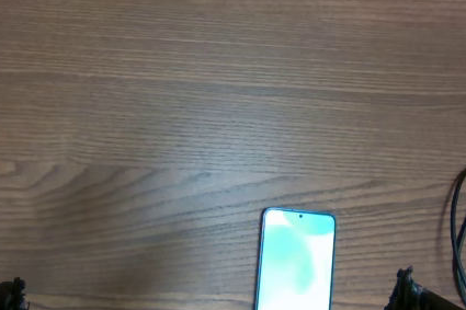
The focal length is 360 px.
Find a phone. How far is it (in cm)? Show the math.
Pixel: (298, 231)
Edges: (257, 289), (331, 294)
Apparent size = sqrt((331 - 257)**2 + (294 - 289)**2) = 74 px
Physical size ~ 7.5 cm
Depth = focal length * physical size / apparent size = 360 * 7.5 / 74 = 36.5 cm
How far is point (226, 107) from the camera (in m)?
0.364
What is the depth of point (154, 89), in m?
0.357
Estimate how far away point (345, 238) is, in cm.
36.5
